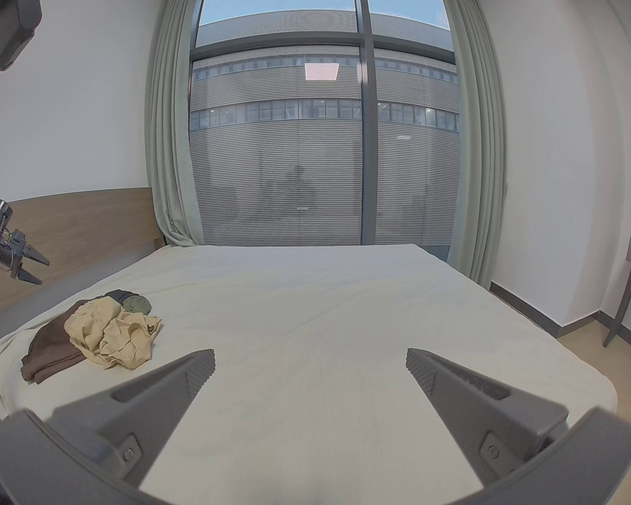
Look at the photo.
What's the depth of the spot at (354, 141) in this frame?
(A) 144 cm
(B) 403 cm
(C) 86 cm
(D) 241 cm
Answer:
(A) 144 cm
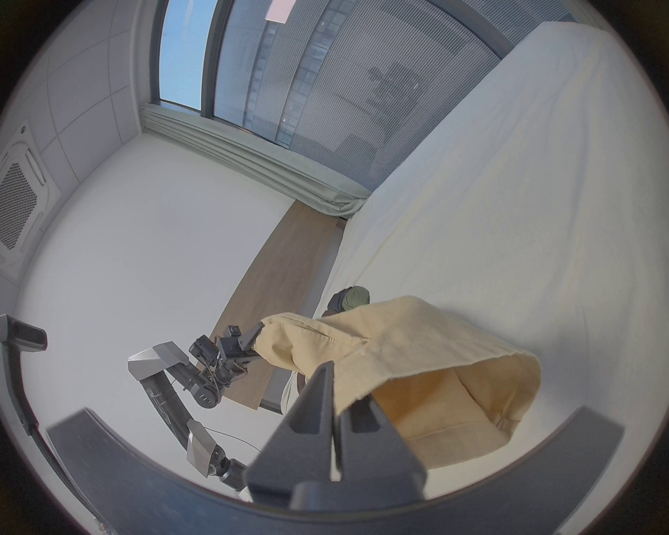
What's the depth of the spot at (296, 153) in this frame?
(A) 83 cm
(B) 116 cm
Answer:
(B) 116 cm
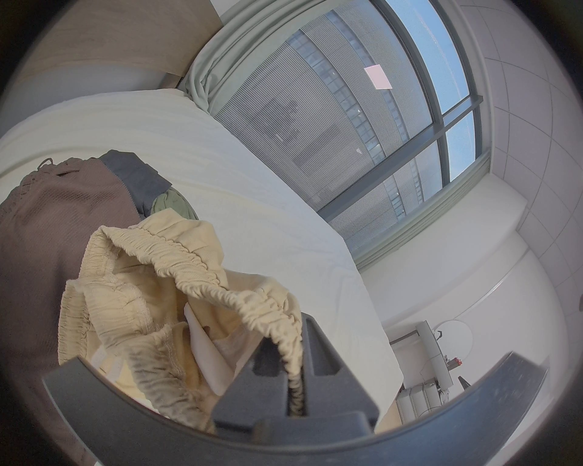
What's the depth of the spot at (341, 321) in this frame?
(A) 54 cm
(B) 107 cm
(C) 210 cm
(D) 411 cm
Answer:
(A) 54 cm
